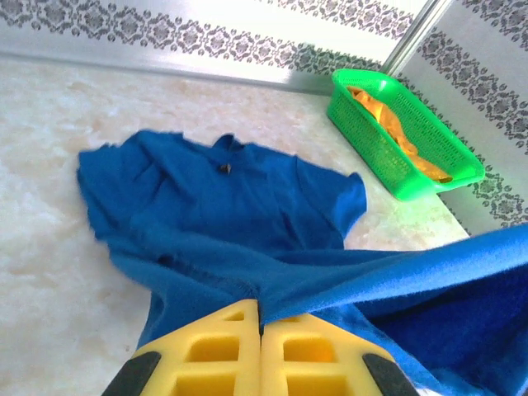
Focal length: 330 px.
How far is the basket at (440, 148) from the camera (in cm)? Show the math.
Real size ~ 36.0 cm
Edge pixels: (334, 73), (448, 190)
Size in the image = sqrt((448 - 334)**2 + (190 - 73)**2) = 163 px
Distance from the camera = focal length * real size / size in the image = 330 * 36.0 / 163 = 72.9 cm
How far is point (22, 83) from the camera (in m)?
0.517
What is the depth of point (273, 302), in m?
0.089
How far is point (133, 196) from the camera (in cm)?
44.8
